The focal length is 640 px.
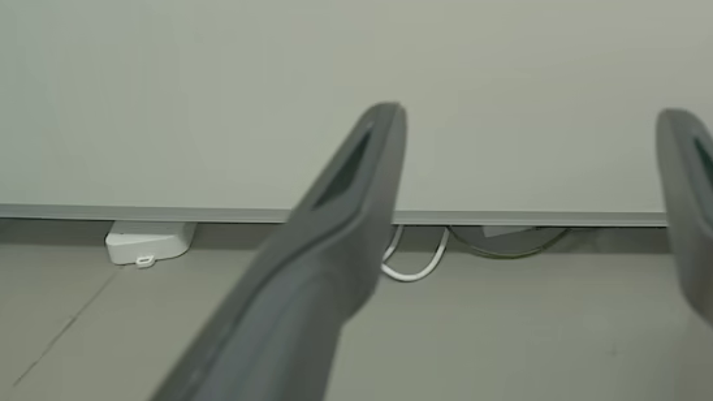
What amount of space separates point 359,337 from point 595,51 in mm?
398

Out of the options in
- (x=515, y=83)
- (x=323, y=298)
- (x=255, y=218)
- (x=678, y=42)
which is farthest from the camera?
(x=255, y=218)

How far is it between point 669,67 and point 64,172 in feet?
2.337

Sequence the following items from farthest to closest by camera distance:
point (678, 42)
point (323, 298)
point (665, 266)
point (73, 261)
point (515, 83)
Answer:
point (73, 261) > point (665, 266) > point (515, 83) > point (678, 42) > point (323, 298)

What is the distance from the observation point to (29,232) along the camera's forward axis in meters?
1.018

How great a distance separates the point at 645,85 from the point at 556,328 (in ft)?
0.927

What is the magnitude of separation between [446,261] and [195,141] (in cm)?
32.2

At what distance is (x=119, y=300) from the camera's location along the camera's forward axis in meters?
0.871

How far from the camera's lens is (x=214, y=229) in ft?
3.135

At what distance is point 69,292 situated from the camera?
89.6cm

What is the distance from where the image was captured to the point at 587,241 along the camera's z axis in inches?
31.32

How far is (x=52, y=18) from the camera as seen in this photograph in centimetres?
74.5

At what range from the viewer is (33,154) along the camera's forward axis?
870 mm

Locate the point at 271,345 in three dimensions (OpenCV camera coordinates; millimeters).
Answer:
(-8, 15, 74)

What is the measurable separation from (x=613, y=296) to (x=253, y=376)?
715 mm

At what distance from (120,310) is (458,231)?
1.304ft

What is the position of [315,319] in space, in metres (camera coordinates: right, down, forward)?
(-0.004, 0.013, 0.081)

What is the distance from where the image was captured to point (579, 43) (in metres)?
0.597

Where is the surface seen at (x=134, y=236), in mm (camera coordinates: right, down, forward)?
(-267, 39, 914)

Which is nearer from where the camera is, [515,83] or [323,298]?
[323,298]

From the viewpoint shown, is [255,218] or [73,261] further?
[73,261]

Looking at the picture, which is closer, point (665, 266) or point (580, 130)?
point (580, 130)

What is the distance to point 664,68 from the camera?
0.587 meters
